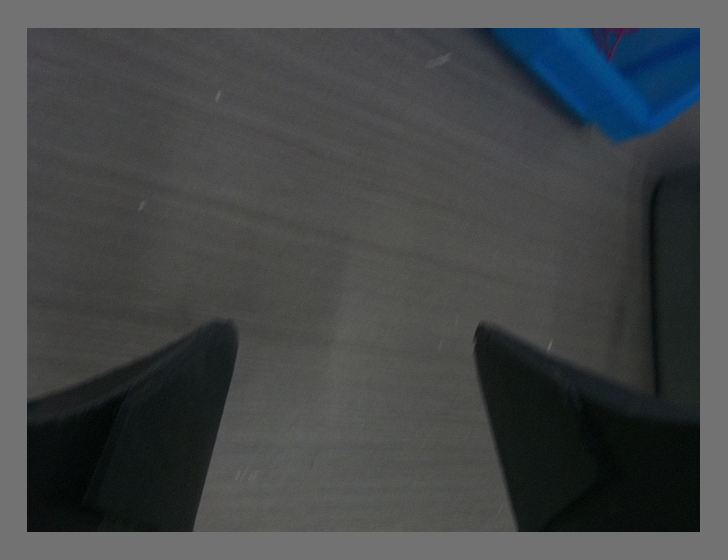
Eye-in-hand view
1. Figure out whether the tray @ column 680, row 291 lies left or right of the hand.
right
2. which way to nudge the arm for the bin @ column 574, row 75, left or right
right
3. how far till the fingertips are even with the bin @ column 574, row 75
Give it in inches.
roughly 8.8 inches
